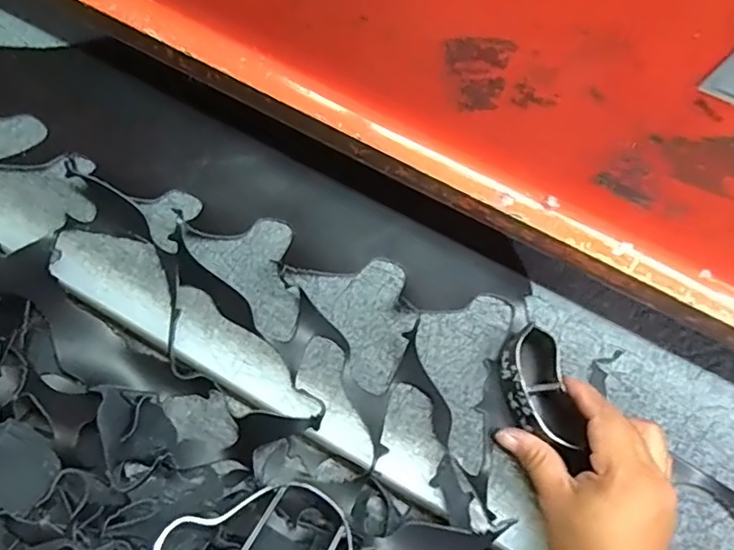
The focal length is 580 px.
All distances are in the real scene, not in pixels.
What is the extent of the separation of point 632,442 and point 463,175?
0.653 feet

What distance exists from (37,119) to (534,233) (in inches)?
15.81

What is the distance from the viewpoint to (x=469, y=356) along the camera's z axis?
0.449 meters

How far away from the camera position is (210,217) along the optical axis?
0.450 metres

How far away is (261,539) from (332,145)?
0.935ft

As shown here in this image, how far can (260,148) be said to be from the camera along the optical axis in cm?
47.2

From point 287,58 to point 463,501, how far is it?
0.334 meters

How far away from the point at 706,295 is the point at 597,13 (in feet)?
0.703

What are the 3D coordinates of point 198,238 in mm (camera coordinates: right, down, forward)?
(-133, -28, 439)

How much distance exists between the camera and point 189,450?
0.405 meters

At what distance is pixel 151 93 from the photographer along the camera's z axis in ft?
1.495

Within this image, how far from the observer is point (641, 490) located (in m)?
0.364

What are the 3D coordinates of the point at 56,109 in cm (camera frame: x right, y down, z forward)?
(-26.0, -13.8, 45.4)

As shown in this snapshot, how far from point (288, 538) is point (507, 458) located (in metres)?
0.164

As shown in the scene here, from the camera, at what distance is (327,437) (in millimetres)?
404

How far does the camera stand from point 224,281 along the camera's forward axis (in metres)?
0.425

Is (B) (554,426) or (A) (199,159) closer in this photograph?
(B) (554,426)

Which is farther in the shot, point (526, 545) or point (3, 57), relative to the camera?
point (3, 57)

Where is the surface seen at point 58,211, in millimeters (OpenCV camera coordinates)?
(-241, -50, 421)

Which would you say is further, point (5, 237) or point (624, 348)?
point (624, 348)

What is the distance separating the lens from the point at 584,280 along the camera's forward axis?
49.0 cm
